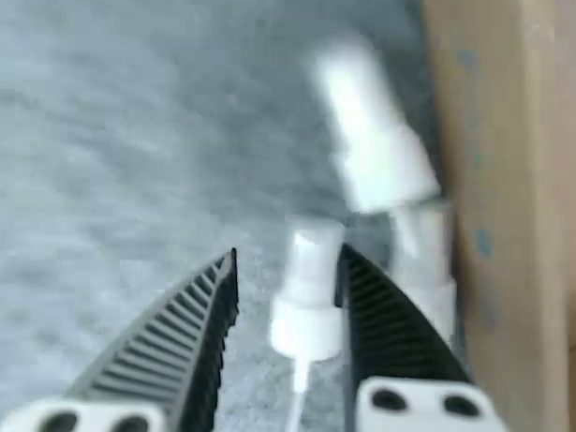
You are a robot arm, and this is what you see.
Input: Depth of the point at (138, 6) from the viewer?
Output: 4.8 inches
Input: What is the distance between the camera and the point at (240, 48)?
Output: 5.0 inches
Input: how much behind the point at (203, 324) is the grey carpet located at (98, 129)
Output: 1.3 inches
Input: Is the point at (438, 214) farther from the camera than the point at (287, 392), or is it the other way around?
Output: the point at (287, 392)
Input: How far does the camera sit from the point at (10, 233)?
Output: 5.8 inches
Input: Measure the point at (240, 48) to the grey carpet located at (98, 129), straight line.
Output: 2.0 inches
